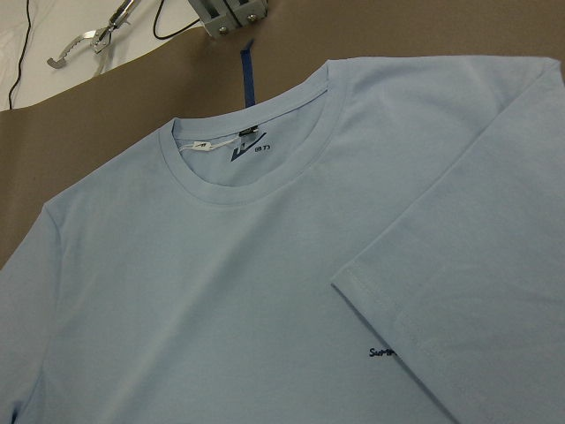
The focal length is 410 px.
(1) In this picture, how far from the camera is the point at (119, 371), in m? Reply in plain English.
Solution: 0.330 m.
(2) Relative to the point at (287, 117), how far back does the point at (124, 77) sit, in m? Reply in plain English.
Solution: The point at (124, 77) is farther by 0.111 m.
(3) Which has the larger distance to the camera, the point at (284, 229) or the point at (320, 18)? Reply in plain English.
Solution: The point at (320, 18) sits farther back.
(4) Please report the distance between the lens and the point at (518, 236). In m, please. Reply in plain English.
Solution: The camera is 0.256 m from the point at (518, 236).
(5) Need depth of the point at (198, 228) from the camera. In m, please. Reply in plain English.
Solution: Approximately 0.352 m.
